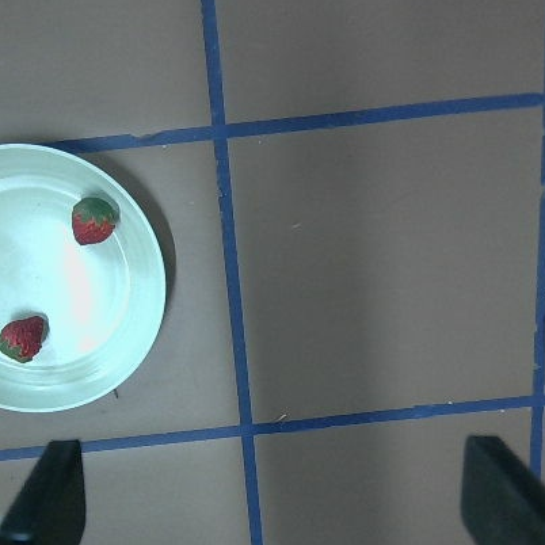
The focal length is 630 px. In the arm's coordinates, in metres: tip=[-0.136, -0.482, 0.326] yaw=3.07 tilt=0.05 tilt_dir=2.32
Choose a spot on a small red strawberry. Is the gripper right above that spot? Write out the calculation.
Small red strawberry: pixel (94, 216)
Spot straight below the gripper: (234, 243)
Offset right in the picture ≈ -0.097 m
Offset up in the picture ≈ 0.025 m
Picture right, in the arm's axes = (cos(yaw), sin(yaw)) = (cos(3.07), sin(3.07)) = (-0.997, 0.072)
Picture up, in the arm's axes = (-sin(yaw), cos(yaw)) = (-0.072, -0.997)
Move = offset right × picture right + offset up × picture up = -0.097 × (-0.997, 0.072) + 0.025 × (-0.072, -0.997) = (0.095, -0.032) m
Goal = tip + move = (-0.136, -0.482) + (0.095, -0.032) = (-0.041, -0.514) m
Length of the move = √(0.095² + (-0.032)²) = 0.100 m
Lined up (within 0.02 m)? 0.100 ≥ 0.02, so no
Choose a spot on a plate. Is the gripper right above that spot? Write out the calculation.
Plate: pixel (99, 292)
Spot straight below the gripper: (234, 243)
Offset right in the picture ≈ -0.102 m
Offset up in the picture ≈ -0.034 m
Picture right, in the arm's axes = (cos(yaw), sin(yaw)) = (cos(3.07), sin(3.07)) = (-0.997, 0.072)
Picture up, in the arm's axes = (-sin(yaw), cos(yaw)) = (-0.072, -0.997)
Move = offset right × picture right + offset up × picture up = -0.102 × (-0.997, 0.072) + (-0.034) × (-0.072, -0.997) = (0.104, 0.027) m
Goal = tip + move = (-0.136, -0.482) + (0.104, 0.027) = (-0.032, -0.455) m
Length of the move = √(0.104² + 0.027²) = 0.107 m
Lined up (within 0.02 m)? 0.107 ≥ 0.02, so no
